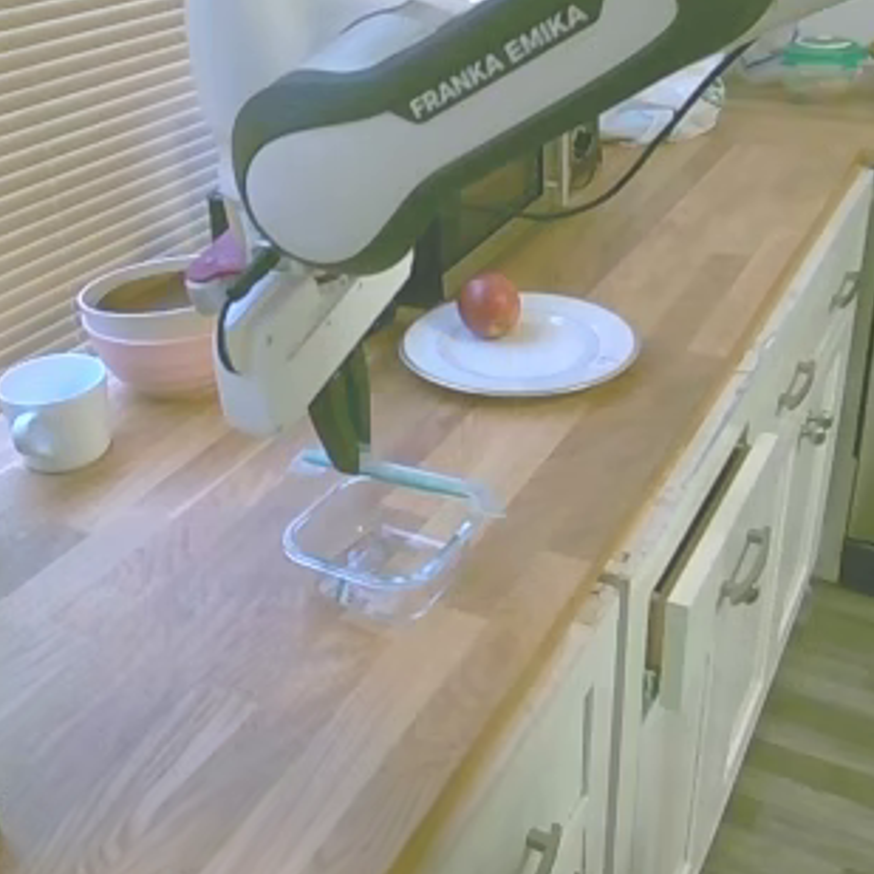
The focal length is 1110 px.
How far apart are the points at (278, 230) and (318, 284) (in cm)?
15.4
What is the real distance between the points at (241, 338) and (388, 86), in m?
0.204
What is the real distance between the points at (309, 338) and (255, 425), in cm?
6.2
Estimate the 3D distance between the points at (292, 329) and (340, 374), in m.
0.081
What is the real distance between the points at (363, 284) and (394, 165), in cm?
24.3
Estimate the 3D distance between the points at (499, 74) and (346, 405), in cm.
33.4
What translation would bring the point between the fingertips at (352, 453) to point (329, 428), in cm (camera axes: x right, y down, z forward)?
-1.5, -1.9, -2.7
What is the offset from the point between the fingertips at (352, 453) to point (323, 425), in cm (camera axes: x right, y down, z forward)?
-1.9, -2.1, -2.7
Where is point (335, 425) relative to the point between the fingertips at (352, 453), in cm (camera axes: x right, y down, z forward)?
-1.1, -2.1, -3.3
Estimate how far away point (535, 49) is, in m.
0.429
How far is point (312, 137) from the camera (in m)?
0.480
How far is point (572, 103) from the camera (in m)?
0.436
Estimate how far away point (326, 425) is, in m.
0.749
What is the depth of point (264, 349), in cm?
62.1
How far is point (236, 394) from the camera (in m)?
0.638
